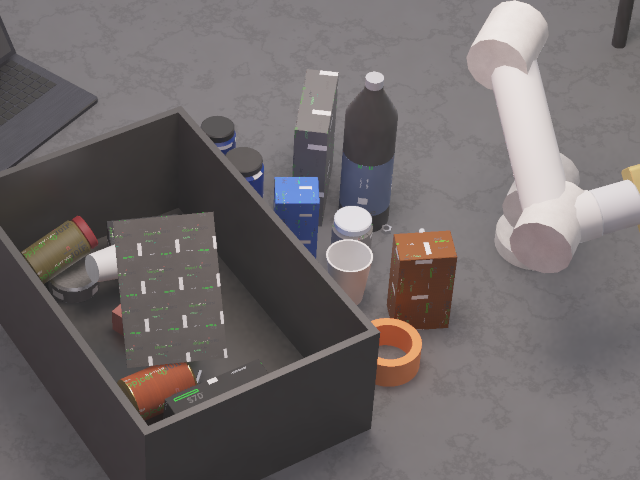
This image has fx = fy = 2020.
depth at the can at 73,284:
3.3 meters.
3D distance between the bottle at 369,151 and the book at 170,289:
0.4 meters.
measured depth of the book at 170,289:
3.1 meters.
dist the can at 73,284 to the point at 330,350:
0.5 meters.
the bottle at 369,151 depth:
3.4 meters.
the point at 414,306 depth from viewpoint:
3.3 meters.
